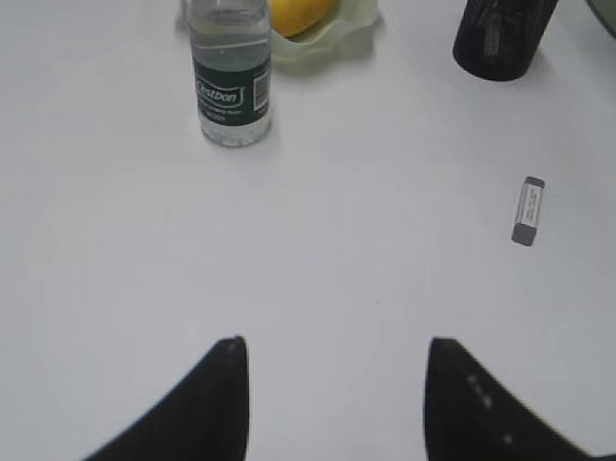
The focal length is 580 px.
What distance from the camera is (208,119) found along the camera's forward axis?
1.521 feet

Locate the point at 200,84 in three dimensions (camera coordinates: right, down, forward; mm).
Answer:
(-82, -111, 444)

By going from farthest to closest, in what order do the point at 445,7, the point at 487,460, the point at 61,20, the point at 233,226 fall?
the point at 445,7 → the point at 61,20 → the point at 233,226 → the point at 487,460

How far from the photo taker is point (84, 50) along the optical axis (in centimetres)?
54.5

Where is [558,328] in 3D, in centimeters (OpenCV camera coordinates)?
(17.3, 6.8, 39.9)

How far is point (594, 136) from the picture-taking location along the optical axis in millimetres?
524

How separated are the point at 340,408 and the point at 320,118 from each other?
0.261 meters

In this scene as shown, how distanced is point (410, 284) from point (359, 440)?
0.117 m

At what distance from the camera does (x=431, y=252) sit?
431mm

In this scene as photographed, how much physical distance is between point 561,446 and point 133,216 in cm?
39.1

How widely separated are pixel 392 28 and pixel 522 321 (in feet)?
1.137

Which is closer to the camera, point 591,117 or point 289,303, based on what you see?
point 289,303

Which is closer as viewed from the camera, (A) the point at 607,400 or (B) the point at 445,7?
(A) the point at 607,400

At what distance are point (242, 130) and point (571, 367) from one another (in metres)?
0.296

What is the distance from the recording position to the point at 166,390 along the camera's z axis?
35.4 cm

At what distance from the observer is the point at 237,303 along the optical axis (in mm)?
393

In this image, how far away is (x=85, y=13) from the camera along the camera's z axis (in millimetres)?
579

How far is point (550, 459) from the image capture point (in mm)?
75

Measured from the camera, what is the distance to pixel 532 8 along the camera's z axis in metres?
0.504

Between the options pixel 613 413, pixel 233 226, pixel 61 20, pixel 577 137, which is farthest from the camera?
pixel 61 20

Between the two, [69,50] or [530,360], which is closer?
[530,360]

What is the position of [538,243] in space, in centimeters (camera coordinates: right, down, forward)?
(17.7, 1.0, 44.3)

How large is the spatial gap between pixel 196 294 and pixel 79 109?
212mm
